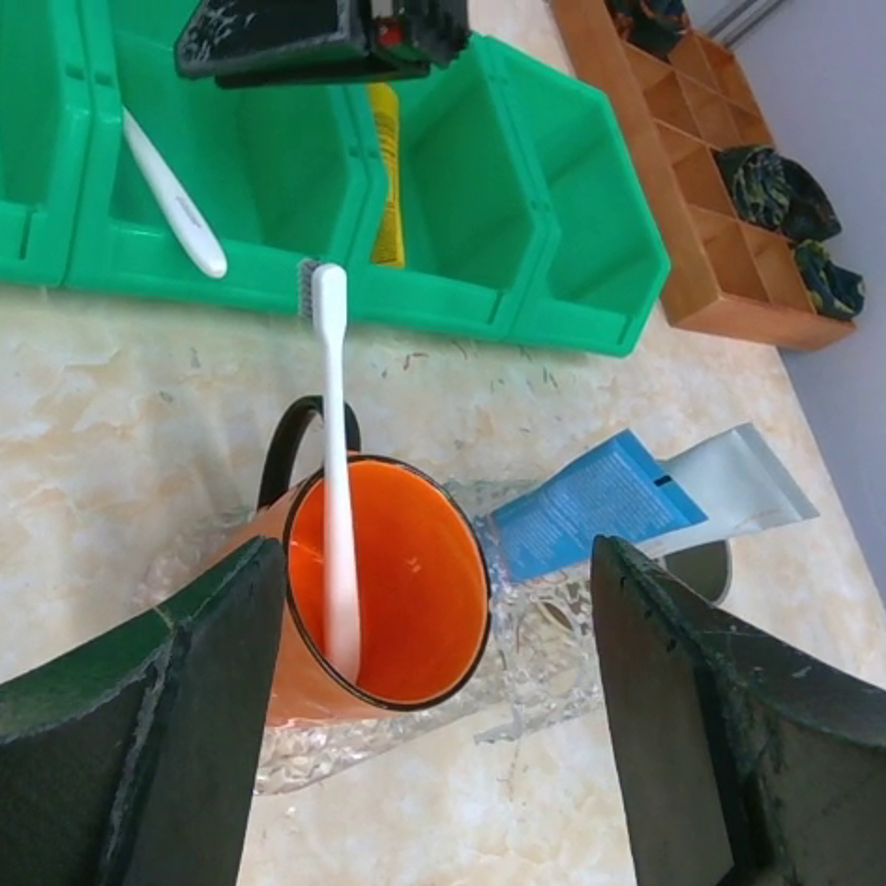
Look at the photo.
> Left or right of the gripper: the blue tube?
right
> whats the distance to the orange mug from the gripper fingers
~17.0 centimetres
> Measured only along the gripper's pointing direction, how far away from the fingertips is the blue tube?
~9.4 centimetres
